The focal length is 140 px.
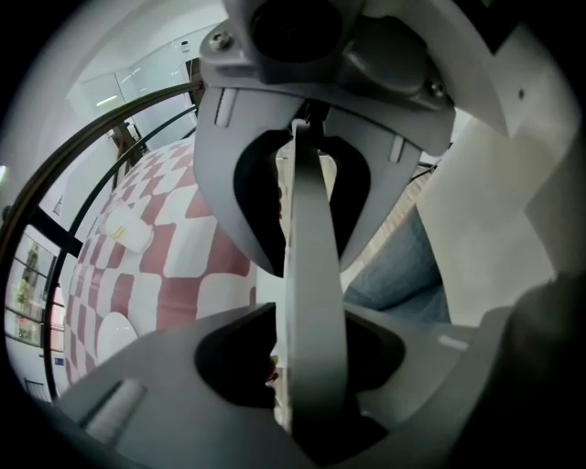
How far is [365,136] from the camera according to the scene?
5.2 cm

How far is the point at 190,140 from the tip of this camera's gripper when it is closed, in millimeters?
611

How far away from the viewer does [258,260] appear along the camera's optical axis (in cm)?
10.2

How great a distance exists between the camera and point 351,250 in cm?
9.8

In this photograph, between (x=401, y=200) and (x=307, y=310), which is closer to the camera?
(x=307, y=310)

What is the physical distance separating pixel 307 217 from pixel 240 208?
0.040 meters

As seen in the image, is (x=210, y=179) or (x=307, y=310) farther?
(x=210, y=179)

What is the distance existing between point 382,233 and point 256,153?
1.207m

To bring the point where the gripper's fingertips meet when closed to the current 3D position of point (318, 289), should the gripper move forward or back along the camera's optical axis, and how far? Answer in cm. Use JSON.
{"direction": "back", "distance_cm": 6.3}

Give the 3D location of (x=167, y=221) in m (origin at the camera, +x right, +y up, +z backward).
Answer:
(-0.217, 0.022, -0.182)

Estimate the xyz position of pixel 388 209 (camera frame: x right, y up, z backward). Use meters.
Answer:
(0.058, 0.016, -0.076)

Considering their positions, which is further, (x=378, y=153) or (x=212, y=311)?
(x=212, y=311)

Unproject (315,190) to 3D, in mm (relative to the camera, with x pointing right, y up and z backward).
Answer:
(11, 24, -73)

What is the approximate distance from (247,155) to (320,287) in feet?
0.221

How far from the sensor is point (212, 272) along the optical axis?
143 mm

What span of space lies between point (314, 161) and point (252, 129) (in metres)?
0.046

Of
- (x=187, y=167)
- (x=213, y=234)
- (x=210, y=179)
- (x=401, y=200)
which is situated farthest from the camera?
(x=401, y=200)

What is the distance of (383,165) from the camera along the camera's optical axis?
6.0cm

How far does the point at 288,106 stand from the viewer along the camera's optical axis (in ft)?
0.147

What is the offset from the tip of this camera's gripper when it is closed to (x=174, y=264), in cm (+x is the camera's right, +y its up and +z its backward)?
(-16.8, 1.4, -3.5)

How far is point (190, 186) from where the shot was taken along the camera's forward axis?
226 mm

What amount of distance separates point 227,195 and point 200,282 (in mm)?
123

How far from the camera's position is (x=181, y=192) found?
217 mm

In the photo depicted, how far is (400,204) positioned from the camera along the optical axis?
1204 mm

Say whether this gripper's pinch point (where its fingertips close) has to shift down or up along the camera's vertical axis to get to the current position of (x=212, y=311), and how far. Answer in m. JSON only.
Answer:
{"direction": "down", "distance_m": 0.028}

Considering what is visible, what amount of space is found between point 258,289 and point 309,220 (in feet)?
0.504

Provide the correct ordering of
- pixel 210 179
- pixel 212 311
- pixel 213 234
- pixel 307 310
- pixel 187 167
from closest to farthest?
pixel 307 310 < pixel 210 179 < pixel 212 311 < pixel 213 234 < pixel 187 167
